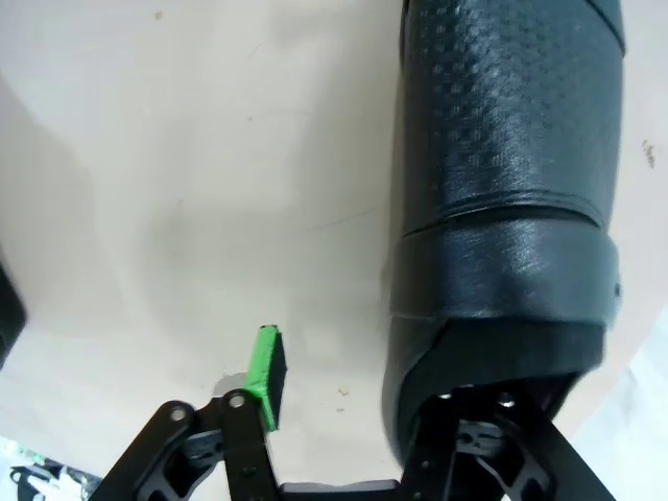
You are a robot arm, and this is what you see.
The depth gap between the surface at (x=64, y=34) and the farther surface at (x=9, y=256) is 70 mm.
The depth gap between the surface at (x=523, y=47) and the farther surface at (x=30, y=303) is 129 mm.
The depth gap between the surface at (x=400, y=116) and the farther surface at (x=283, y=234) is 32 mm.
